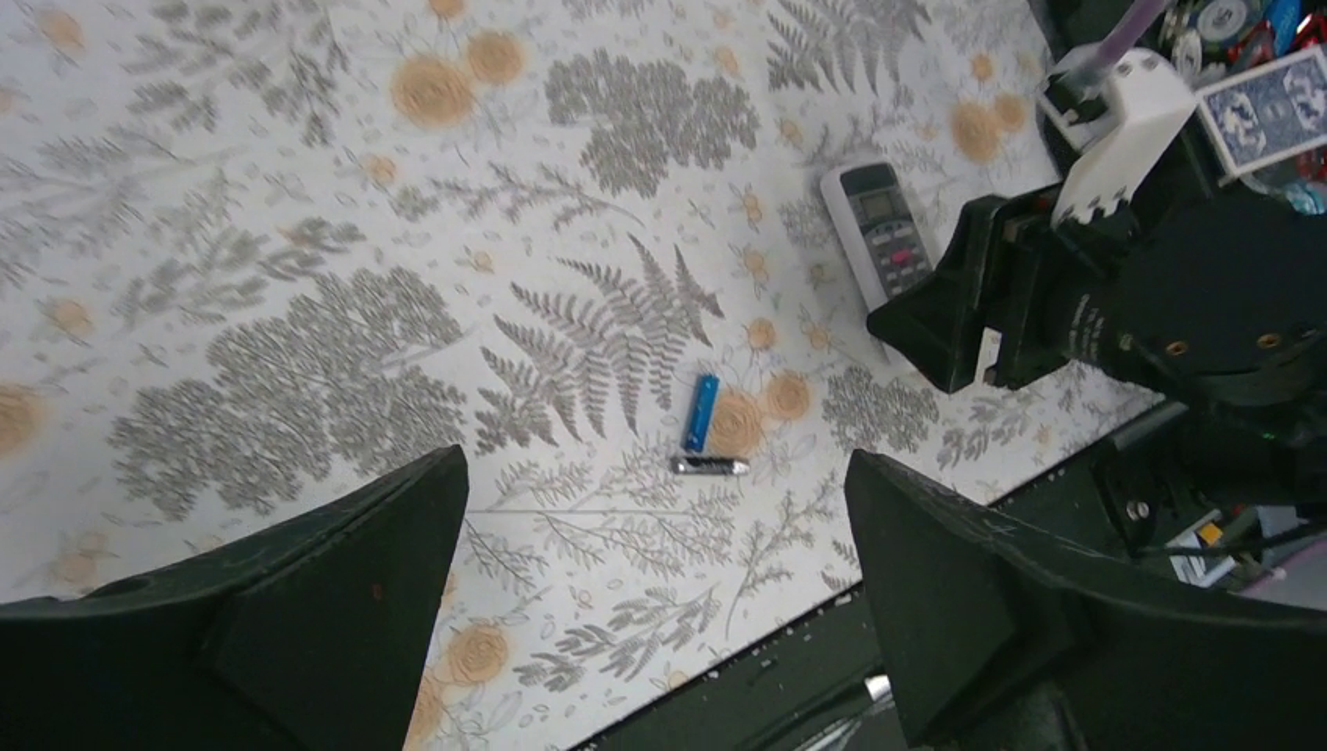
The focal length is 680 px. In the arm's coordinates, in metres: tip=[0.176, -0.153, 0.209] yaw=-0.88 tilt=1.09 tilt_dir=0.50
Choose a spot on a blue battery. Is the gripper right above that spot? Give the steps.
Blue battery: at (706, 387)
Going straight down, the gripper lands at: (525, 487)
Gap right in the image: about 0.094 m
Gap up in the image: about 0.056 m
Image right, in the arm's axes = (cos(yaw), sin(yaw)) = (cos(-0.88), sin(-0.88)) = (0.637, -0.771)
Image up, in the arm's axes = (-sin(yaw), cos(yaw)) = (0.771, 0.637)
Move = gap right * image right + gap up * image up = 0.094 * (0.637, -0.771) + 0.056 * (0.771, 0.637) = (0.103, -0.037) m
Goal = tip + move = (0.176, -0.153) + (0.103, -0.037) = (0.279, -0.190) m
Distance to move = sqrt(0.103^2 + (-0.037)^2) = 0.109 m
Lined up (within 0.02 m)? 0.109 >= 0.02, so no
